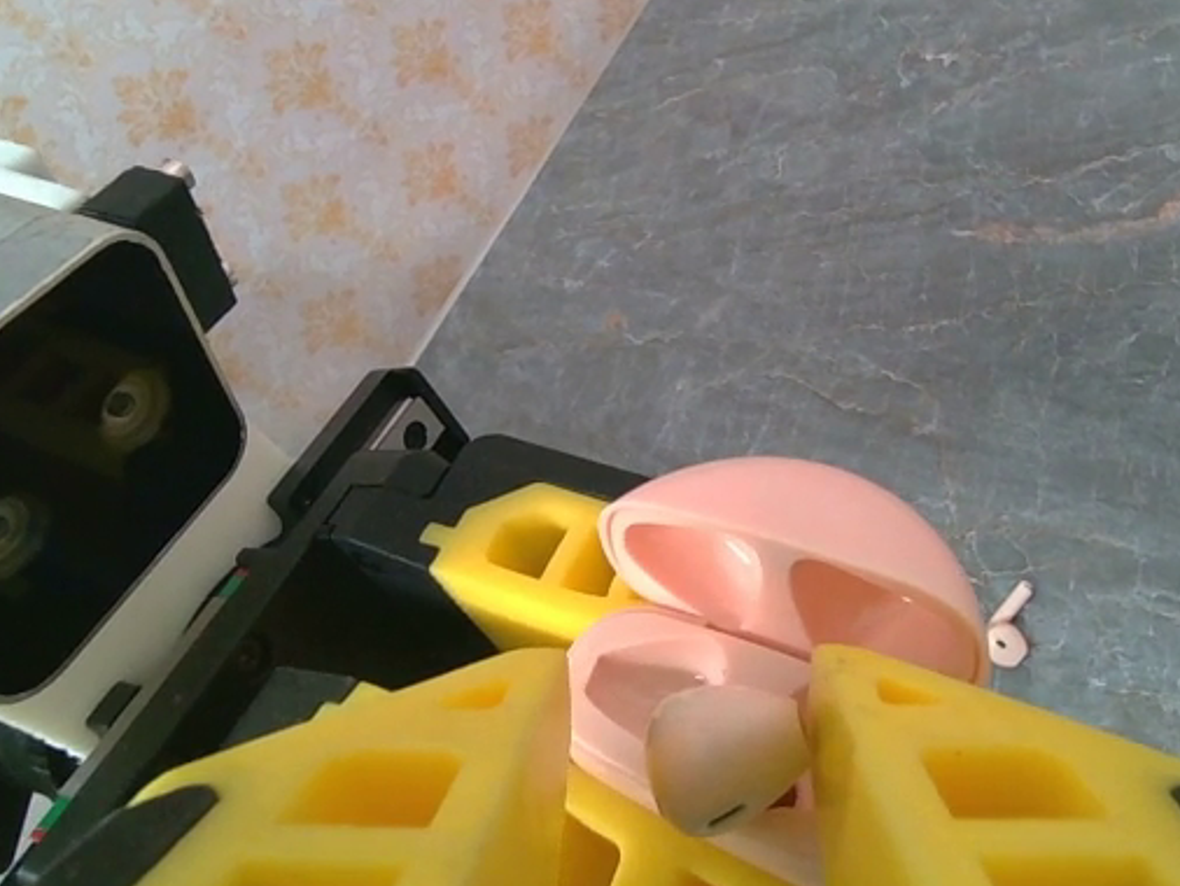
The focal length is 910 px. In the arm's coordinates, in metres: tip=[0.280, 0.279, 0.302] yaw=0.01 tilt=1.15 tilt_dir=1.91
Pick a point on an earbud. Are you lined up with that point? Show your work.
Earbud: at (726, 747)
Where the gripper would land, going straight down: (689, 687)
Gap right in the image ~ 0.005 m
Gap up in the image ~ -0.006 m
Image right, in the arm's axes = (cos(yaw), sin(yaw)) = (cos(0.01), sin(0.01)) = (1.000, 0.010)
Image up, in the arm's axes = (-sin(yaw), cos(yaw)) = (-0.010, 1.000)
Move = gap right * image right + gap up * image up = 0.005 * (1.000, 0.010) + (-0.006) * (-0.010, 1.000) = (0.005, -0.006) m
Goal = tip + move = (0.280, 0.279) + (0.005, -0.006) = (0.285, 0.273) m
Length of the move = sqrt(0.005**2 + (-0.006)**2) = 0.008 m
Lined up (within 0.02 m)? 0.008 < 0.02, so yes
